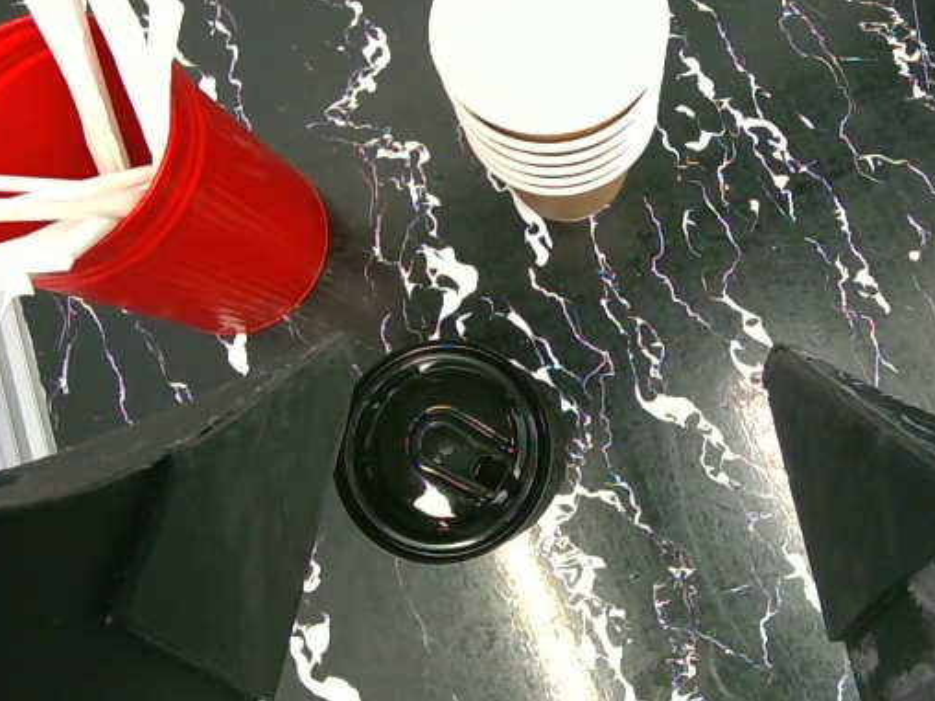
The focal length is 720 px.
**Question:** Does a 0.2 m opening suffice to grasp the round black plastic lid at (451, 453) across its width?
**Answer:** yes

**Question:** Estimate the camera's range to the round black plastic lid at (451, 453).
**Answer:** 0.307 m

**Question:** From where this photo was taken, how far away is the red plastic cup at (219, 252)?
**Answer:** 0.310 m

